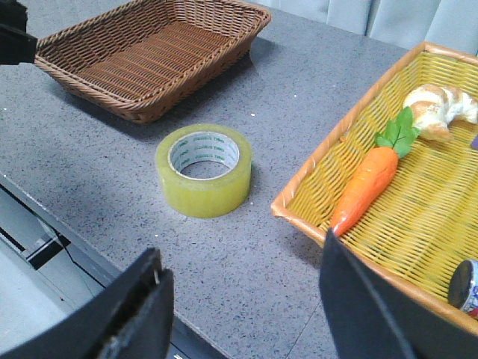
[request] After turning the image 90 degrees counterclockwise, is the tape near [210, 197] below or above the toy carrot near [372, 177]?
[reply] below
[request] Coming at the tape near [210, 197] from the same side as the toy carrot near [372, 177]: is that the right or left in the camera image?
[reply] right
